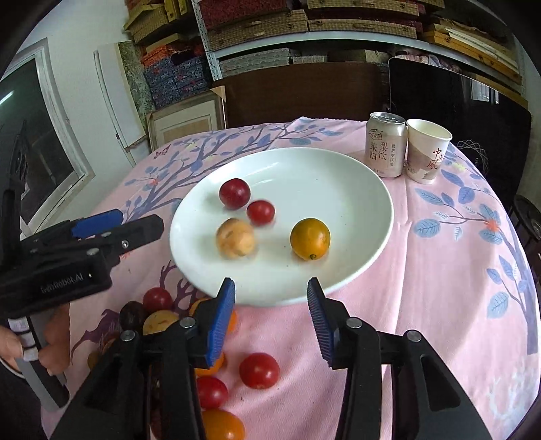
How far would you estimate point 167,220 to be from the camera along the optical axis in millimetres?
293

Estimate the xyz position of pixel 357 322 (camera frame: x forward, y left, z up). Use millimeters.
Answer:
(75, -35, -38)

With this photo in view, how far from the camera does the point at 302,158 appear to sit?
30.3cm

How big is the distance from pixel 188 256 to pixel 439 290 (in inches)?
9.99

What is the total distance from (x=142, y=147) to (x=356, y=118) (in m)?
1.410

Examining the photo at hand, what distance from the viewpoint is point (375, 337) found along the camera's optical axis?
6.4 cm

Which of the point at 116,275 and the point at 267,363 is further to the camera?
the point at 116,275

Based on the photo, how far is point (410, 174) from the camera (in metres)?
0.258

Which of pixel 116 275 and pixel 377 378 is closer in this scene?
pixel 377 378

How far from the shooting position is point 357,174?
0.249 m

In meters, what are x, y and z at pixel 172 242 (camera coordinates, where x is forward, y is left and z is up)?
(0.206, 0.107, -0.013)

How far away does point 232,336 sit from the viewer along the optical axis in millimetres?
163

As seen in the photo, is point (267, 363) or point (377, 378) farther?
point (267, 363)

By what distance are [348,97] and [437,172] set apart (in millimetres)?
801

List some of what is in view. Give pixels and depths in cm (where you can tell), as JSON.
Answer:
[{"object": "pink patterned tablecloth", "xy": [456, 271]}, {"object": "drink can", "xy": [385, 149], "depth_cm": 23.9}, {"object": "white plate", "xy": [338, 176], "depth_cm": 26.9}, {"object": "tan fruit", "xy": [235, 238], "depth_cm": 19.0}, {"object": "orange fruit", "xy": [309, 239], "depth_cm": 17.6}, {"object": "paper cup", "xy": [426, 151], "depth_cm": 20.8}]

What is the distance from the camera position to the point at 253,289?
0.183m

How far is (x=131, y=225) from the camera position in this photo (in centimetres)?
11.2

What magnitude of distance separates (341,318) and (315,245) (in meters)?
0.099
